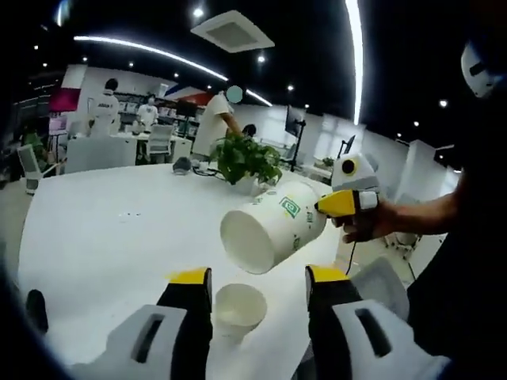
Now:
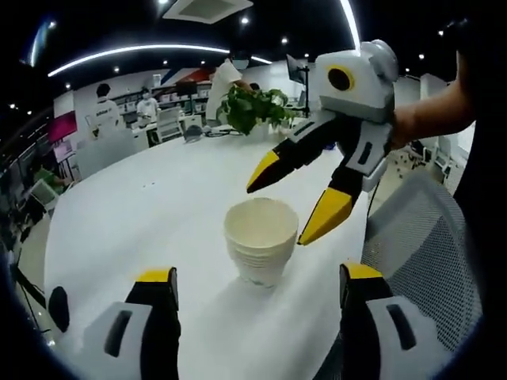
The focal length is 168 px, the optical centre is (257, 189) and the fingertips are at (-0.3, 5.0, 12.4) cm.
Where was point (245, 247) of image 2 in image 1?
[220, 318]
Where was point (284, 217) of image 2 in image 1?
[256, 305]
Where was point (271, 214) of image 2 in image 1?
[246, 300]
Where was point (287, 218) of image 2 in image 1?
[258, 306]
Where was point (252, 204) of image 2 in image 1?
[233, 288]
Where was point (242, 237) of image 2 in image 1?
[219, 310]
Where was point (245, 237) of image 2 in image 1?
[222, 310]
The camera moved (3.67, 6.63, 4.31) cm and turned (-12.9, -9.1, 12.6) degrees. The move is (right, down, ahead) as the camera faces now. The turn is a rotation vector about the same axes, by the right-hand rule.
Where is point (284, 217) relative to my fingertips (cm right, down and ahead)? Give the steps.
In image 1: (256, 305)
Lens distortion: too large to triangulate
Depth by eye: about 16.6 cm
Right of the camera = (x - centre x) * depth / focal length = (284 - 257) * 16.6 / 168 = 2.7 cm
Down from the camera = (y - centre y) * depth / focal length = (217 - 189) * 16.6 / 168 = 2.8 cm
From the fingertips = (right, down, depth) - fingertips = (2.7, 2.8, 16.6) - (-0.3, 5.0, 12.4) = (3.0, -2.2, 4.2) cm
Between the fingers? no
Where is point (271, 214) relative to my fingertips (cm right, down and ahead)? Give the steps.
In image 1: (246, 300)
Lens distortion: too large to triangulate
Depth by eye: about 17.0 cm
Right of the camera = (x - centre x) * depth / focal length = (271 - 257) * 17.0 / 168 = 1.4 cm
Down from the camera = (y - centre y) * depth / focal length = (214 - 189) * 17.0 / 168 = 2.5 cm
From the fingertips = (right, down, depth) - fingertips = (1.4, 2.5, 17.0) - (-0.3, 5.0, 12.4) = (1.7, -2.5, 4.6) cm
Between the fingers? no
